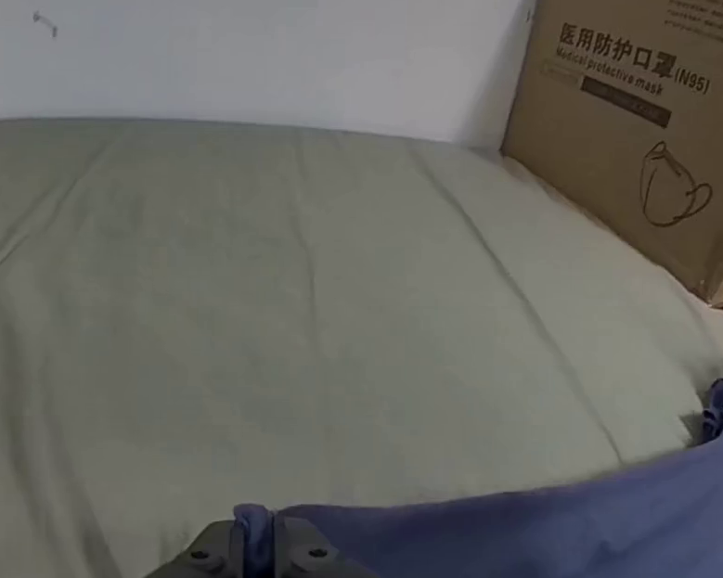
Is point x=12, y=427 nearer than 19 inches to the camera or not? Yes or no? yes
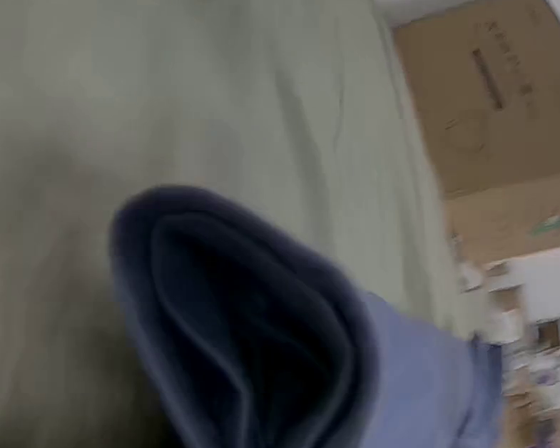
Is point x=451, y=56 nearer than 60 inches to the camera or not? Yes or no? yes
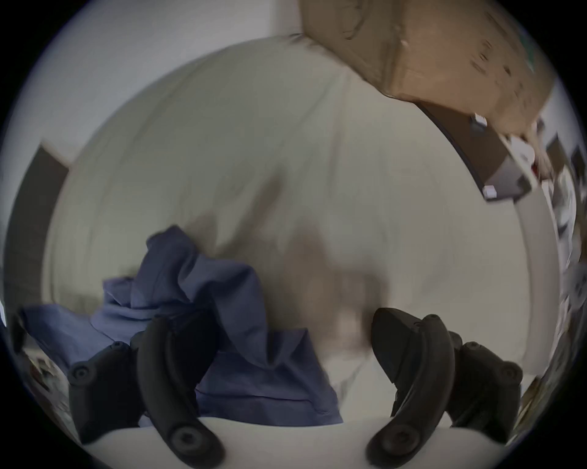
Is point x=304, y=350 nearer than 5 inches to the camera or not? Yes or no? yes
